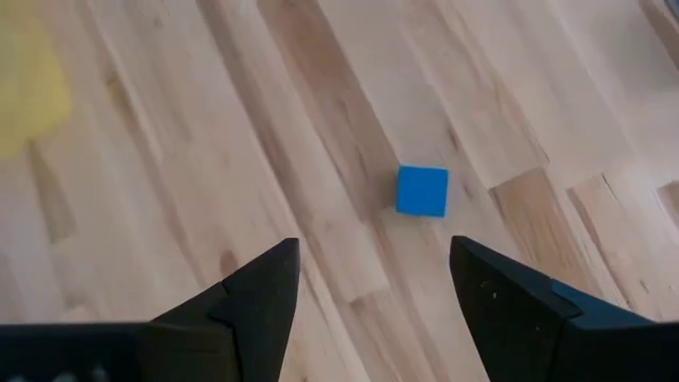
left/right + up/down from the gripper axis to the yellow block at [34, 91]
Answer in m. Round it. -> 0.28 to the left, 0.03 up
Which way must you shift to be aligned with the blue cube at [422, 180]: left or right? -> right
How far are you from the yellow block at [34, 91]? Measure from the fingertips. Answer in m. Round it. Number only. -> 0.36
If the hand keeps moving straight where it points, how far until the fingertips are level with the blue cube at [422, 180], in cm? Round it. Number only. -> 11
